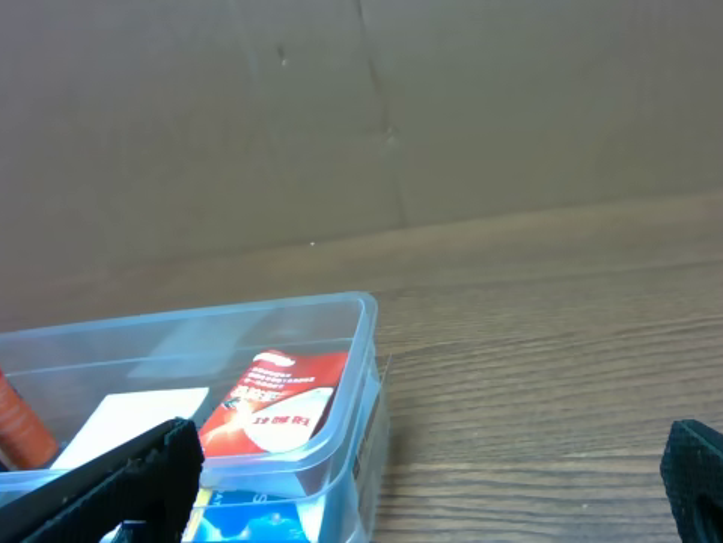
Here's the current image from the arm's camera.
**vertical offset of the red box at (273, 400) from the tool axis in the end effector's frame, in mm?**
Down 117 millimeters.

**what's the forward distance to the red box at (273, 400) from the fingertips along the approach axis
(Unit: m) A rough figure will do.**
About 0.16 meters.

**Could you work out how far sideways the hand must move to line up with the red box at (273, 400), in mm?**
Left 89 millimeters.

